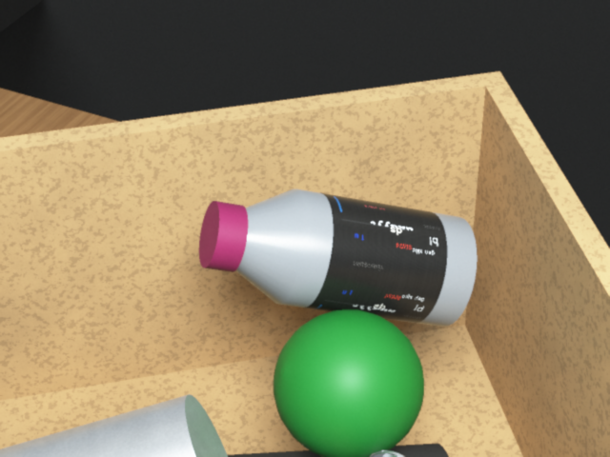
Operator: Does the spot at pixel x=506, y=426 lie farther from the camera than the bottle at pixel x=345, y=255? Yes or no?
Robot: yes
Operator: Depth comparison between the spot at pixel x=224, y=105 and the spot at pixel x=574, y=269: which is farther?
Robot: The spot at pixel x=224, y=105 is the farther one.
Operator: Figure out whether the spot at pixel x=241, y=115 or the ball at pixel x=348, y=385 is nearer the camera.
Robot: The ball at pixel x=348, y=385, I think.
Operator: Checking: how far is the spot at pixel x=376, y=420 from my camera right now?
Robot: Depth: 50.6 cm.
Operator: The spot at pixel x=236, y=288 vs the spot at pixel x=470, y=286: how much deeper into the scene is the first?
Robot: Around 11.3 cm, I think.
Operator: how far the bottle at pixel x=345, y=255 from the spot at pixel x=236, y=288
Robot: About 14.7 cm.
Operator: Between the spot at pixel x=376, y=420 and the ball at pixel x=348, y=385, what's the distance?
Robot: About 1.9 cm.
